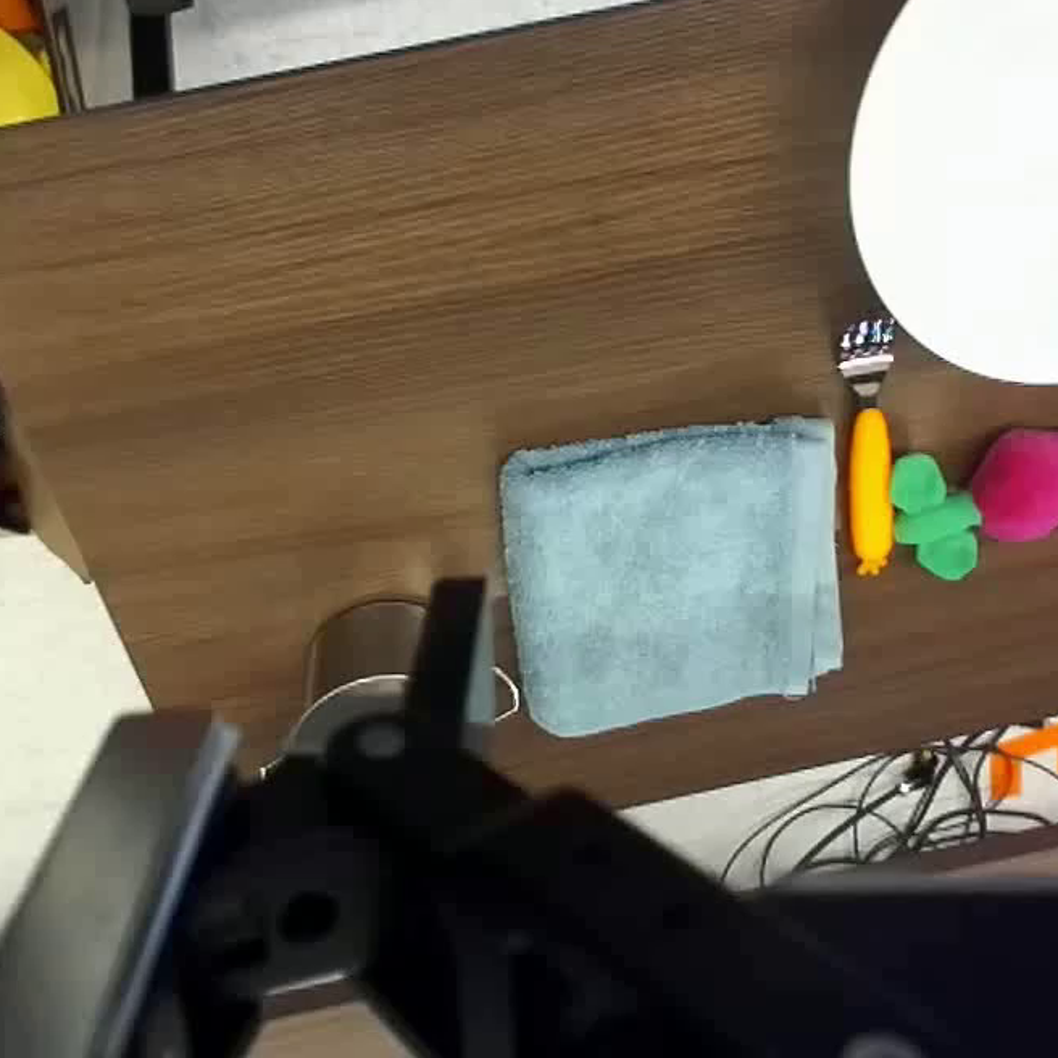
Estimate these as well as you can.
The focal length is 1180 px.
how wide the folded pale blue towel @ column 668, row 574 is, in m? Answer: My estimate is 0.171 metres.
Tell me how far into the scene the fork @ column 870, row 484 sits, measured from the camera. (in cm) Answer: It's 60.0 centimetres away.
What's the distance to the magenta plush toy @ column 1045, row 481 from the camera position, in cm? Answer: That's 57.7 centimetres.
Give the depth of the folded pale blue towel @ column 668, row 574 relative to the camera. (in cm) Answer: It's roughly 60.8 centimetres from the lens.
